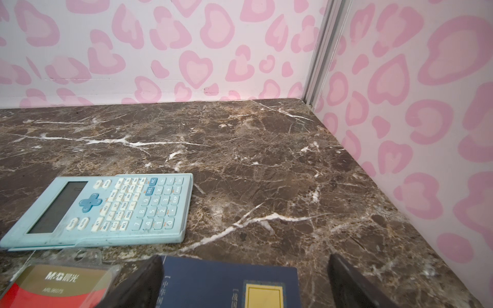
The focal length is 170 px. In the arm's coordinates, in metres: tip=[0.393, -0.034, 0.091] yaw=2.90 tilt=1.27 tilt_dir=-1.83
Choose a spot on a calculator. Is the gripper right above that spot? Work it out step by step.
Calculator: pixel (107, 207)
Where the gripper would land: (241, 287)
Error right in the picture ≈ -0.150 m
Error up in the picture ≈ 0.064 m
Picture right, in the arm's axes = (cos(yaw), sin(yaw)) = (cos(2.90), sin(2.90)) = (-0.971, 0.239)
Picture up, in the arm's axes = (-sin(yaw), cos(yaw)) = (-0.239, -0.971)
Move = error right · picture right + error up · picture up = -0.150 · (-0.971, 0.239) + 0.064 · (-0.239, -0.971) = (0.130, -0.098) m
Target = tip + move = (0.393, -0.034) + (0.130, -0.098) = (0.523, -0.132) m
Distance to move = √(0.130² + (-0.098)²) = 0.163 m
Lined up (within 0.02 m)? 0.163 ≥ 0.02, so no
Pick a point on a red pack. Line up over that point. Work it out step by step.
Red pack: pixel (53, 282)
Where the gripper would land: (241, 287)
Error right in the picture ≈ -0.163 m
Error up in the picture ≈ 0.001 m
Picture right, in the arm's axes = (cos(yaw), sin(yaw)) = (cos(2.90), sin(2.90)) = (-0.971, 0.239)
Picture up, in the arm's axes = (-sin(yaw), cos(yaw)) = (-0.239, -0.971)
Move = error right · picture right + error up · picture up = -0.163 · (-0.971, 0.239) + 0.001 · (-0.239, -0.971) = (0.158, -0.040) m
Target = tip + move = (0.393, -0.034) + (0.158, -0.040) = (0.551, -0.074) m
Distance to move = √(0.158² + (-0.040)²) = 0.163 m
Lined up already (within 0.02 m)? 0.163 ≥ 0.02, so no
